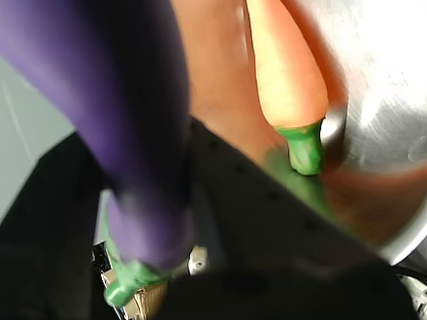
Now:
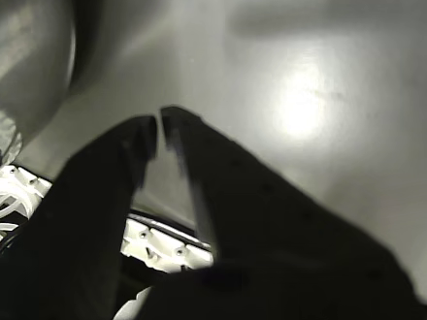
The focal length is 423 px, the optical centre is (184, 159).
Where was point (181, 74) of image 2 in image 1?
out of view
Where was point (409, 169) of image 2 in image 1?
out of view
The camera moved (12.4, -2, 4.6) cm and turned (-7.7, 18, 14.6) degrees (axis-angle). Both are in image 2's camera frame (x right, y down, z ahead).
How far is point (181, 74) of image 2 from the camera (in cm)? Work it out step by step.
In image 1: out of view, so can't triangulate
Estimated depth ≈ 15.7 cm
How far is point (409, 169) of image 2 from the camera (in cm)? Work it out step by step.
In image 1: out of view, so can't triangulate
Estimated depth ≈ 12.5 cm
